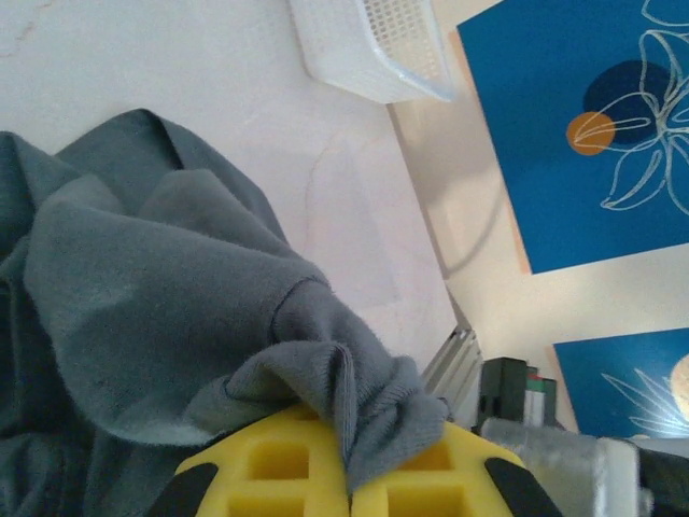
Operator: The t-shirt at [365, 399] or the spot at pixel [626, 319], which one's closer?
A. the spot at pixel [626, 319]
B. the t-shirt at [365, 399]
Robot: B
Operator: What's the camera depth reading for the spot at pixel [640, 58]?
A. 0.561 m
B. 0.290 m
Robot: A
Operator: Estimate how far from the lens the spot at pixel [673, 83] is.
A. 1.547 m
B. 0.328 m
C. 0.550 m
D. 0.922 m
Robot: C
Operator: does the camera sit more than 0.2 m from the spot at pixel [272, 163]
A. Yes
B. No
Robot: A
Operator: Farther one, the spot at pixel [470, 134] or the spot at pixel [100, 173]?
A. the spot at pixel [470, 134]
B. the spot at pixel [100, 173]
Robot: A
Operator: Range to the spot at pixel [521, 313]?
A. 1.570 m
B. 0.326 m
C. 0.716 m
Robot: C
